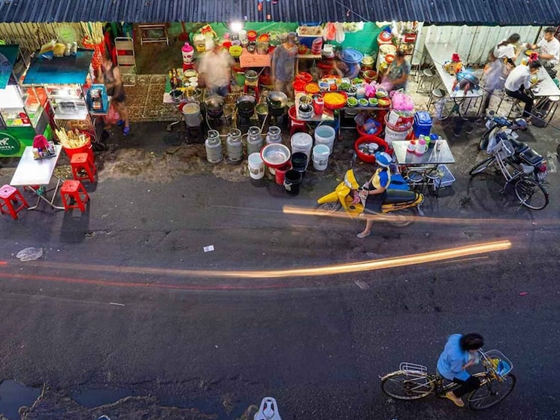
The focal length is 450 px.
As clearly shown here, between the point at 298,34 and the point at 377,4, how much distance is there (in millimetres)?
2846

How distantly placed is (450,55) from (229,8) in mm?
6225

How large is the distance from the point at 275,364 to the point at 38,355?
370 centimetres

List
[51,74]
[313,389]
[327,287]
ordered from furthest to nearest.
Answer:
1. [51,74]
2. [327,287]
3. [313,389]

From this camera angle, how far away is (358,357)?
281 inches

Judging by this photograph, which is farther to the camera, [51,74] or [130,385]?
[51,74]

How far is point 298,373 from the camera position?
696cm

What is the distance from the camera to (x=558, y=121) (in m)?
11.5

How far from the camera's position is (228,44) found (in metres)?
12.1

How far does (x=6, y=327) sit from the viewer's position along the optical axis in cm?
749

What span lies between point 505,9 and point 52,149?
9927mm

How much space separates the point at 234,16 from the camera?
944cm

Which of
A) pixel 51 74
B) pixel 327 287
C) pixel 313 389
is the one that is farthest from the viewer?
pixel 51 74

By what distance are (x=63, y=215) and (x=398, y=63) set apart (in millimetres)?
8108

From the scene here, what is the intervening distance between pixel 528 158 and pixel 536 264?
225 centimetres

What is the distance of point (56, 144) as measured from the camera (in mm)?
9680

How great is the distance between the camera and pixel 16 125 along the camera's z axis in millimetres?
9642

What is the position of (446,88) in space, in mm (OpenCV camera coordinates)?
(4187, -3054, 11176)

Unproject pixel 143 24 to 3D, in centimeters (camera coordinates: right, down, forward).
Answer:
(-402, -549, 1347)

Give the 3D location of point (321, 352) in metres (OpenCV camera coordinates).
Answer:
(0.66, 2.28, 7.18)

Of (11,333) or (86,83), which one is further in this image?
(86,83)

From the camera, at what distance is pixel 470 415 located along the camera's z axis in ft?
21.3

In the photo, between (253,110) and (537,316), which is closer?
(537,316)
